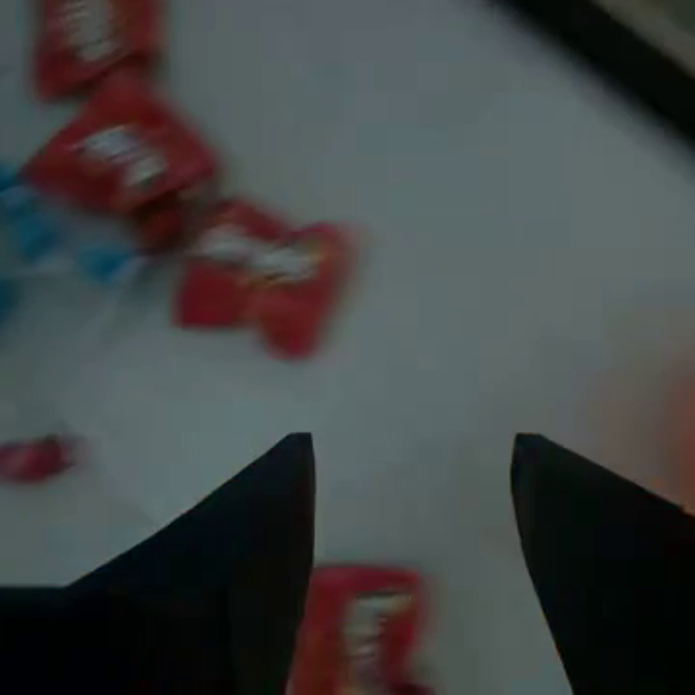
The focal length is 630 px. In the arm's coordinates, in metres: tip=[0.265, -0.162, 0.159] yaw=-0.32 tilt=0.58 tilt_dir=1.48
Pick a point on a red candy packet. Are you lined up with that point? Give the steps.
Red candy packet: pixel (126, 157)
Spot straight below the gripper: (442, 470)
Gap right in the image ≈ -0.144 m
Gap up in the image ≈ 0.144 m
Image right, in the arm's axes = (cos(yaw), sin(yaw)) = (cos(-0.32), sin(-0.32)) = (0.949, -0.315)
Image up, in the arm's axes = (-sin(yaw), cos(yaw)) = (0.315, 0.949)
Move = gap right × image right + gap up × image up = -0.144 × (0.949, -0.315) + 0.144 × (0.315, 0.949) = (-0.091, 0.182) m
Goal = tip + move = (0.265, -0.162) + (-0.091, 0.182) = (0.174, 0.020) m
Distance to move = √((-0.091)² + 0.182²) = 0.203 m
Lined up (within 0.02 m)? 0.203 ≥ 0.02, so no
